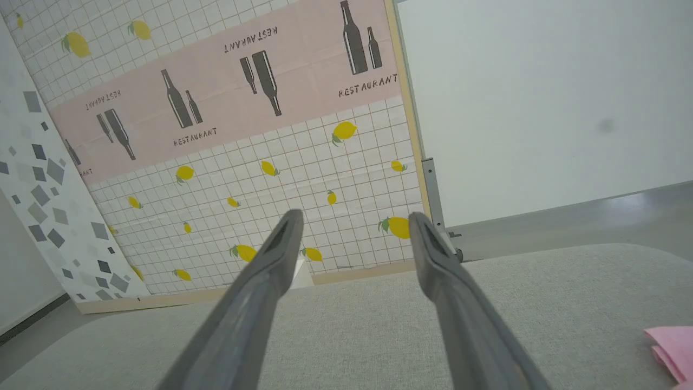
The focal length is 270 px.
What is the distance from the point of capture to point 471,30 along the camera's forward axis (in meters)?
0.82

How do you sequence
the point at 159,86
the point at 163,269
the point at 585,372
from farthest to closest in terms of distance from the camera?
the point at 163,269
the point at 159,86
the point at 585,372

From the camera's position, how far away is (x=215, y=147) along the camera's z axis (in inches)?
34.83

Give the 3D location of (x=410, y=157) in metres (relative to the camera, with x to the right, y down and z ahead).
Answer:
(0.193, -0.105, 0.798)

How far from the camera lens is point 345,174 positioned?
84.7 cm

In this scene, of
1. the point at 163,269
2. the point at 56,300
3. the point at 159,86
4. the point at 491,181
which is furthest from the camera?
the point at 56,300

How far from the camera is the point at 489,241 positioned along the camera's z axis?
100.6 cm

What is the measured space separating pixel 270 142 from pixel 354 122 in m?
0.28

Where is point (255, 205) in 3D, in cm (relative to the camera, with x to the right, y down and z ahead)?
(-31.5, 4.1, 93.6)

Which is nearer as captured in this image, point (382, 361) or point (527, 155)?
point (382, 361)

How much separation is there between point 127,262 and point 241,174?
0.73 metres

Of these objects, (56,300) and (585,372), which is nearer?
(585,372)

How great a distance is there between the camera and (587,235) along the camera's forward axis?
88.2cm

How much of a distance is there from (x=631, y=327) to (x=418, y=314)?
0.20m

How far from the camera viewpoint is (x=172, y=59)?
812 millimetres

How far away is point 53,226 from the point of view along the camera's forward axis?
112.0 cm

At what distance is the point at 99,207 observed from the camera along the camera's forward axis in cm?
104.1

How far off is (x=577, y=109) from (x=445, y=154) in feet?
1.42

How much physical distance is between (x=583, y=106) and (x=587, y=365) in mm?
948

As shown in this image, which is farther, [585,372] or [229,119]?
[229,119]

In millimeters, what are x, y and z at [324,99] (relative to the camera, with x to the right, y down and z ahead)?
(-63, -275, 785)

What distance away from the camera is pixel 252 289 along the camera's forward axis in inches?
2.93

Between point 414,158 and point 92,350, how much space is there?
0.82 m
